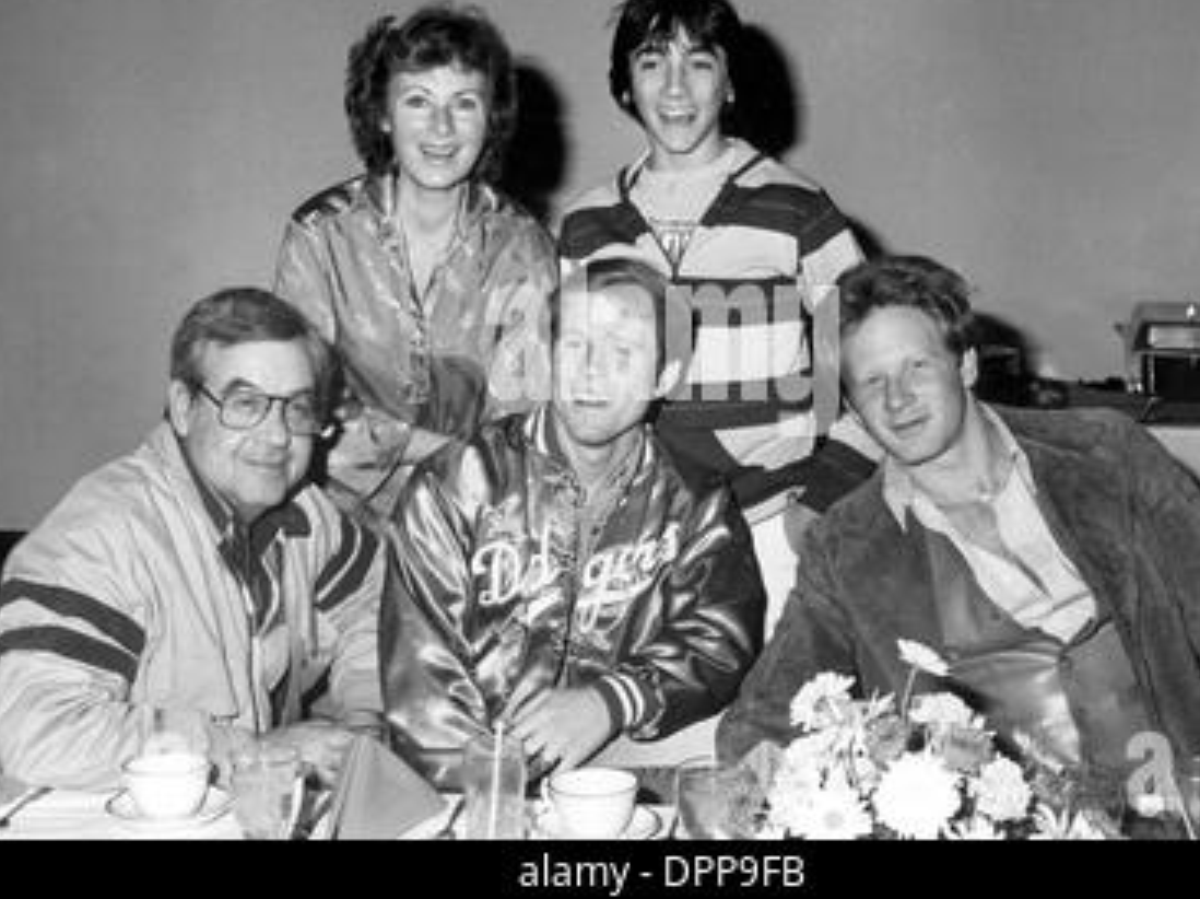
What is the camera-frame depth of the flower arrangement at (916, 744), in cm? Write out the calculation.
Opposite edges: (757, 825), (1113, 825)
Physical size parallel to the image plane ≈ 31.6 cm
Size in the image = 1113 - 757 = 356 px
Focal length ≈ 1780 px
Distance = focal length × physical size / size in the image = 1780 × 31.6 / 356 = 158.0 cm
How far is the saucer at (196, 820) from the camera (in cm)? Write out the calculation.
Opposite edges: (107, 814), (228, 806)
Physical size parallel to the image plane ≈ 13.2 cm
Size in the image = √((228 - 107)² + (814 - 806)²) = 121 px
Distance = focal length × physical size / size in the image = 1780 × 13.2 / 121 = 194.2 cm
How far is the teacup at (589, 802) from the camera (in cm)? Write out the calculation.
Opposite edges: (543, 802), (636, 802)
Physical size parallel to the image plane ≈ 9.6 cm
Size in the image = 636 - 543 = 93 px
Distance = focal length × physical size / size in the image = 1780 × 9.6 / 93 = 183.7 cm
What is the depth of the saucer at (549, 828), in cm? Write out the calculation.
Opposite edges: (531, 823), (662, 823)
Physical size parallel to the image plane ≈ 13.9 cm
Size in the image = 662 - 531 = 131 px
Distance = focal length × physical size / size in the image = 1780 × 13.9 / 131 = 188.9 cm
